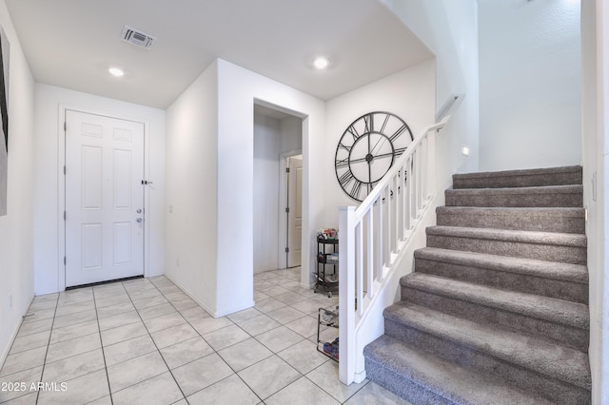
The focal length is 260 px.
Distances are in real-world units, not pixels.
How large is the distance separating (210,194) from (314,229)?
57.6 inches

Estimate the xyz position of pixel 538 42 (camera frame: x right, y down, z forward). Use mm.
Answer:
(2997, -2057, 3357)

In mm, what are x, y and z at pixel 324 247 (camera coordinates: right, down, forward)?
(272, 600, 3477)

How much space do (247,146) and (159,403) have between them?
2230mm

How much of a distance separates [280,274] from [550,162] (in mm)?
3953

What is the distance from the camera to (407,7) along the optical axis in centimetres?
217

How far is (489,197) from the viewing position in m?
2.46

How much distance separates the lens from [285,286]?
3.56 m

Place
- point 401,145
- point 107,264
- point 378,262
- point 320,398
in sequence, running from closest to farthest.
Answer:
point 320,398 < point 378,262 < point 401,145 < point 107,264

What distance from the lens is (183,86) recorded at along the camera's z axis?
3.25 meters

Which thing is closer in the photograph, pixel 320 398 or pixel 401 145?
pixel 320 398

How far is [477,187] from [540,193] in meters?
0.65

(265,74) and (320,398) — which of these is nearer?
(320,398)

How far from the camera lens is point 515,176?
2.56 metres

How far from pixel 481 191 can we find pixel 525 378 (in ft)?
5.38

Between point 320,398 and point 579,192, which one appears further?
point 579,192

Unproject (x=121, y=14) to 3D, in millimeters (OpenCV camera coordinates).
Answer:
(-1415, -1452, 2021)

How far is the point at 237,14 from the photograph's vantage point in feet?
6.68

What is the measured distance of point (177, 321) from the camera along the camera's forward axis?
2.51m

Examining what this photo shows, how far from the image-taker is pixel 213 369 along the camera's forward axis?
1.79m

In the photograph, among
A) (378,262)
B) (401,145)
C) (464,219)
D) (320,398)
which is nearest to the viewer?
(320,398)

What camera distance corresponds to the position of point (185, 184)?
3.34 metres

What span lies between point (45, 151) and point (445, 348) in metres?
4.62
